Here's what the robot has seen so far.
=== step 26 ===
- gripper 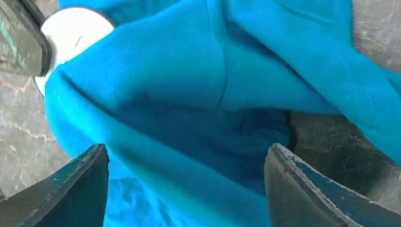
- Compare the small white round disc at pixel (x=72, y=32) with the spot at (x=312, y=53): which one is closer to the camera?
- the small white round disc at pixel (x=72, y=32)
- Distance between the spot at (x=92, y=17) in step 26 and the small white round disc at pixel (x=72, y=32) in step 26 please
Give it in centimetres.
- around 1.0 centimeters
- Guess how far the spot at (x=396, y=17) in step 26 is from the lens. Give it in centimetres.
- around 25.5 centimeters
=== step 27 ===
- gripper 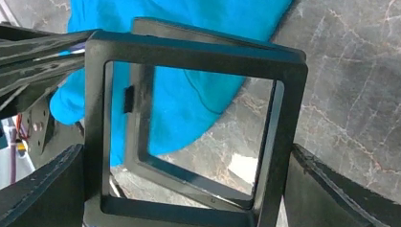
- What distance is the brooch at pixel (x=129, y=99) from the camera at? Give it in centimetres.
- around 17.5 centimeters
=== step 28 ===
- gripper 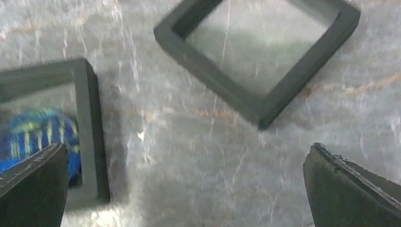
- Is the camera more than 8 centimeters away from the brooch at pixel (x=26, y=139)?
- yep
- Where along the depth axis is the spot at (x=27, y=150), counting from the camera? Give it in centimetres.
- around 19.1 centimeters
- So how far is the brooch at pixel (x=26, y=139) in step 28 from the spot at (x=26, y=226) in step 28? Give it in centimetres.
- around 9.2 centimeters
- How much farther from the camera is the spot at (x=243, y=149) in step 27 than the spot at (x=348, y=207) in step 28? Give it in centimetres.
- 10.9 centimeters
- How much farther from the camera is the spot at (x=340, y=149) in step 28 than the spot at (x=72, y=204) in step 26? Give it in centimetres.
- 8.5 centimeters
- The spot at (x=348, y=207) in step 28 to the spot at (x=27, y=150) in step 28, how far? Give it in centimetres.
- around 14.4 centimeters
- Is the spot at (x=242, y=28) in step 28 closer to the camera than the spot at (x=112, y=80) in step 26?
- nope
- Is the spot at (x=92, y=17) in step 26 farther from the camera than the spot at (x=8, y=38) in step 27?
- nope
